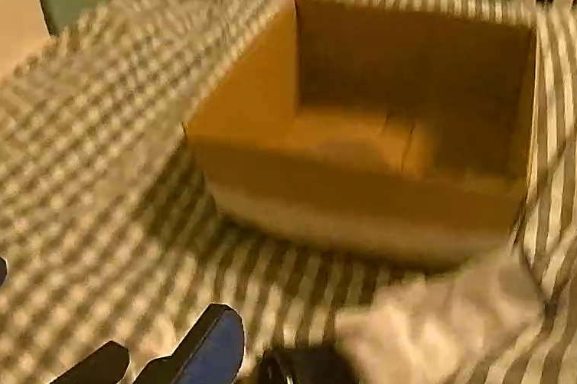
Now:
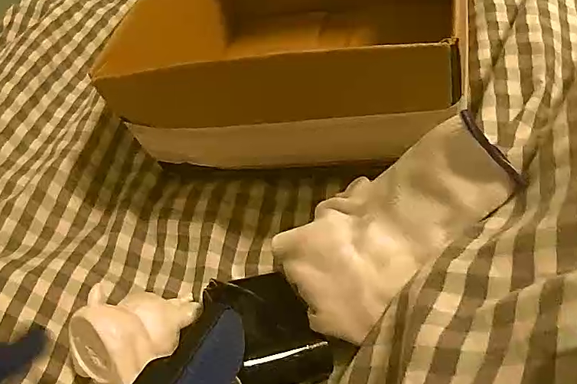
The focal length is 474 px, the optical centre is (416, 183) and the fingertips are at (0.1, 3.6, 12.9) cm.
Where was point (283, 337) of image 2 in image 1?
out of view
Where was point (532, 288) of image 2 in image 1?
out of view
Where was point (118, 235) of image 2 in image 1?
[178, 274]
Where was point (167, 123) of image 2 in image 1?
[244, 188]
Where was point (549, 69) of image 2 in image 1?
out of view
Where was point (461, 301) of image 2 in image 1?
out of view
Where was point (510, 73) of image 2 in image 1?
[554, 202]
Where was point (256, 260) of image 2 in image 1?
[308, 327]
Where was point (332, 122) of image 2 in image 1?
[394, 222]
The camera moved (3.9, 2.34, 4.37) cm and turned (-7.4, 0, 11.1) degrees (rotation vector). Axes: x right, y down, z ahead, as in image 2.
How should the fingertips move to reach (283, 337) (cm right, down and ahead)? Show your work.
Match in image 1: out of view, so can't triangulate
Depth by eye: about 20.8 cm
Right of the camera: about -6.2 cm
Down from the camera: about 7.3 cm
Offset = (right, down, depth) - fingertips = (-6.2, 7.3, 20.8) - (0.1, 3.6, 12.9) = (-6.3, 3.7, 7.9) cm
Between the fingers? no
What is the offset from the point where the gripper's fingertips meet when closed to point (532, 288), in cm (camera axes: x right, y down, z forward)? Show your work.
Match in image 1: out of view, so can't triangulate
Depth by eye: about 15.9 cm
Right of the camera: about 4.0 cm
Down from the camera: about 3.7 cm
Offset = (right, down, depth) - fingertips = (4.0, 3.7, 15.9) - (0.1, 3.6, 12.9) = (3.9, 0.1, 3.0) cm
Between the fingers? no
